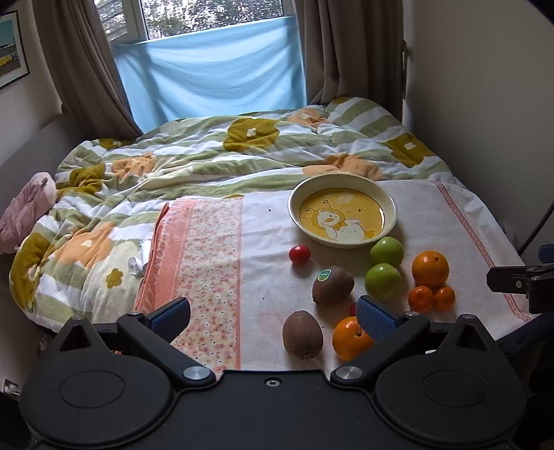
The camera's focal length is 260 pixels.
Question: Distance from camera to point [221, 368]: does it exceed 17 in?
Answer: No

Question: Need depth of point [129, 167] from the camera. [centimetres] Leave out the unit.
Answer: 104.0

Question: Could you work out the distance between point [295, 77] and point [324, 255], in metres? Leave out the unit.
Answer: 1.447

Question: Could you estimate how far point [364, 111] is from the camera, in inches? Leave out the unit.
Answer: 43.7

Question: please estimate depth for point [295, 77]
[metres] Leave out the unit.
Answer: 1.403

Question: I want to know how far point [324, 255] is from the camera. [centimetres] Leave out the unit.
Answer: 42.3

